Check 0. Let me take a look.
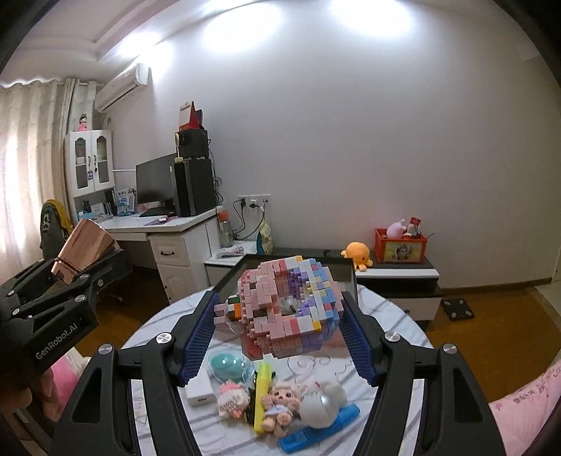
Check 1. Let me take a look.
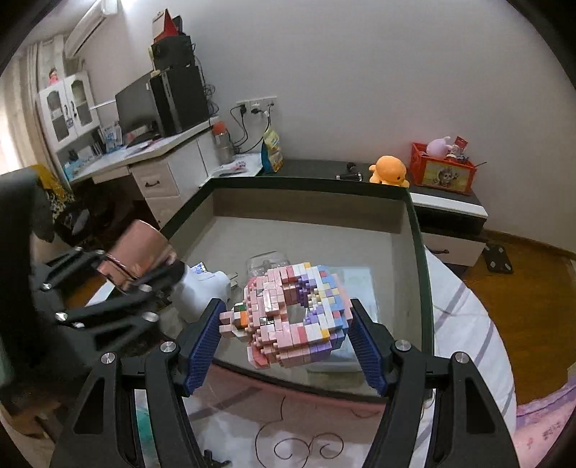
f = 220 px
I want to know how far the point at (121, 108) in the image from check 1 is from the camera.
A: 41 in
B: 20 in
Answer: A
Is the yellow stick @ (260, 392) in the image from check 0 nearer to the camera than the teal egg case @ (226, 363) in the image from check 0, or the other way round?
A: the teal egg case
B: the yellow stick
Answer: B
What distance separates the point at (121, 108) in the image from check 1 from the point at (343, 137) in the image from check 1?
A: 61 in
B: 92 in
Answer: A
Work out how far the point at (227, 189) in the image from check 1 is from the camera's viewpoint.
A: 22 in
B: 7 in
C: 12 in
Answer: C
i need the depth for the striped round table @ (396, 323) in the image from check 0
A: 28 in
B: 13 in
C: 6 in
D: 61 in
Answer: B
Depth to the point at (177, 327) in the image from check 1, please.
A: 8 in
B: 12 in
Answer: A
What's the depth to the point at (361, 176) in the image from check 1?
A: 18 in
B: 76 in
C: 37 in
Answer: C
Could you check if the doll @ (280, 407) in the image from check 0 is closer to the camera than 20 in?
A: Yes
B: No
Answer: A
